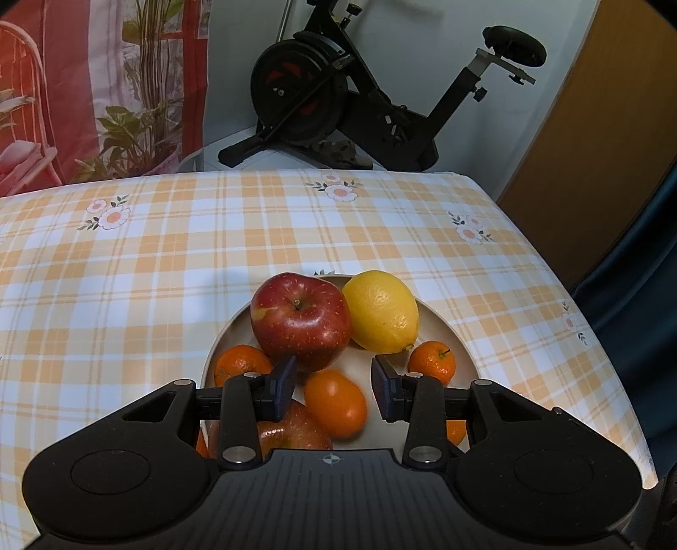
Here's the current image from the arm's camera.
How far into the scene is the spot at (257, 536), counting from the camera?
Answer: Approximately 3.8 centimetres.
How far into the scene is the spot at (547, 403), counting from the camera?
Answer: Approximately 23.8 centimetres.
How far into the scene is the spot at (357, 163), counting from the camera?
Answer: Approximately 129.8 centimetres.
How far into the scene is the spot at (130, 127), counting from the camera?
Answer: Approximately 57.3 centimetres.
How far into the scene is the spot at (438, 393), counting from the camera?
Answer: Approximately 9.1 centimetres.
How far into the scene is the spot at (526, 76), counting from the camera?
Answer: Approximately 64.6 centimetres.
